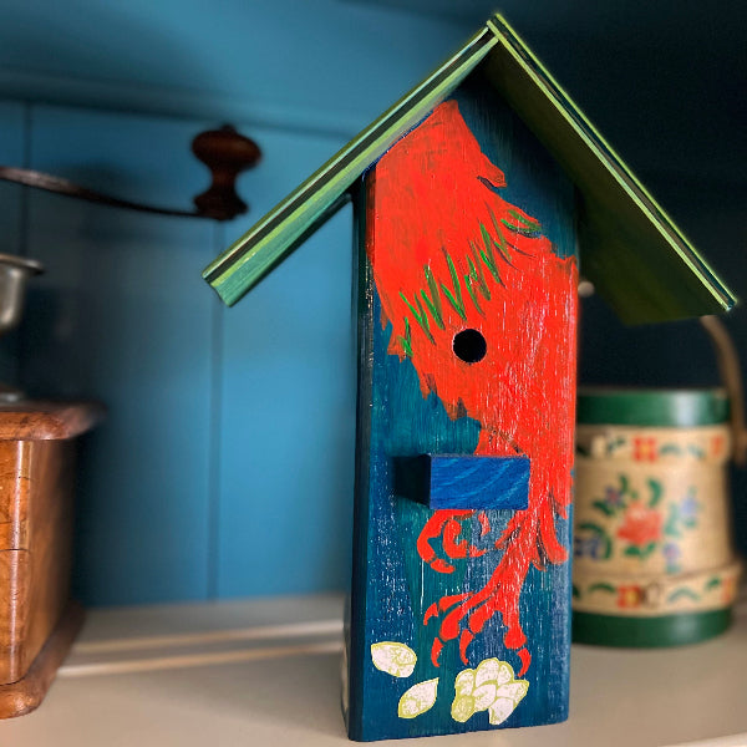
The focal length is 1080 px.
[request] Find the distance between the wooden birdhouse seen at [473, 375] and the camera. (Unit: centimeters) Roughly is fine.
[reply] roughly 49 cm
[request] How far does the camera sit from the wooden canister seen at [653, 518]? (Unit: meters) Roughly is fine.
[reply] roughly 0.59 m
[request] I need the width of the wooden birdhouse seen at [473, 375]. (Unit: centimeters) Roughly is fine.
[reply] roughly 22 cm
